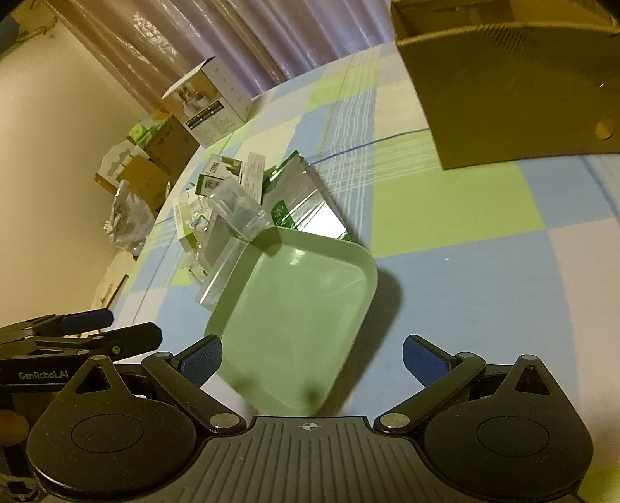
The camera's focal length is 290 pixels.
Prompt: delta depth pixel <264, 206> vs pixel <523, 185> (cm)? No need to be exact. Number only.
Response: 13

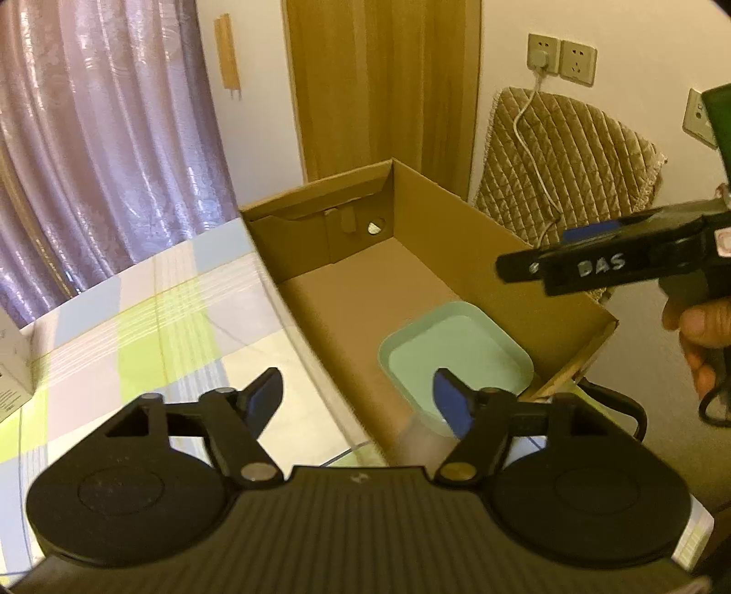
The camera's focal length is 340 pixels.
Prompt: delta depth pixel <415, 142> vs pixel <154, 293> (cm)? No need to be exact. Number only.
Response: 27

